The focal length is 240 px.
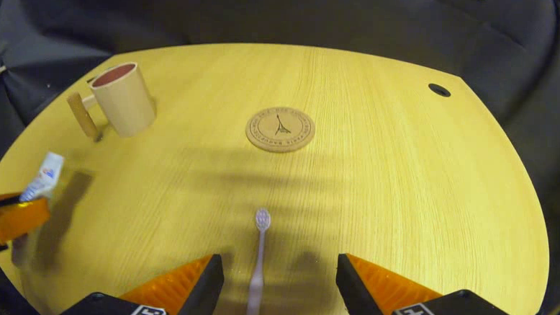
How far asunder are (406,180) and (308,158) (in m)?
0.12

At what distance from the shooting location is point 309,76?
1.290 ft

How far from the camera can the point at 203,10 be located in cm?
42.6

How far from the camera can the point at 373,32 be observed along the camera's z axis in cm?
43.4

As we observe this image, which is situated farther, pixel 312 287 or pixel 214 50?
pixel 214 50

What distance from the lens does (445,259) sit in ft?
0.56

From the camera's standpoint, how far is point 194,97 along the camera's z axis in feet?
1.13

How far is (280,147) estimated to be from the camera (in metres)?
0.27

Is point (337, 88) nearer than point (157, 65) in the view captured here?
Yes

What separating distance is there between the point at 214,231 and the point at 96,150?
0.788 ft

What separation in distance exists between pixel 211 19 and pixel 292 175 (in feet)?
1.60

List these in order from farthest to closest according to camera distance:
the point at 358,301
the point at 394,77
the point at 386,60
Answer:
the point at 386,60, the point at 394,77, the point at 358,301

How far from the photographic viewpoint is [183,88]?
366 mm

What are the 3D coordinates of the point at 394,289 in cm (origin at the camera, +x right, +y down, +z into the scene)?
(6.2, 7.9, 9.3)

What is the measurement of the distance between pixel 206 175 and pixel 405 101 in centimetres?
35.0

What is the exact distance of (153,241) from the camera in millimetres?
182

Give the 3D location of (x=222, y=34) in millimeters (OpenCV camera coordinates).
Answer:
(-141, -352, 497)

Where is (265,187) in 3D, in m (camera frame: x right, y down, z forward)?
(-0.014, 0.034, 0.230)

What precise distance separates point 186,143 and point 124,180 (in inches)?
3.75

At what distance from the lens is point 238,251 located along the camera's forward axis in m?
0.18

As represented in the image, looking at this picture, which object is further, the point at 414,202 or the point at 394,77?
the point at 394,77

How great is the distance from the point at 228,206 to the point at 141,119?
0.19 metres

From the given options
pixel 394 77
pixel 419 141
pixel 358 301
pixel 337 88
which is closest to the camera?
pixel 358 301
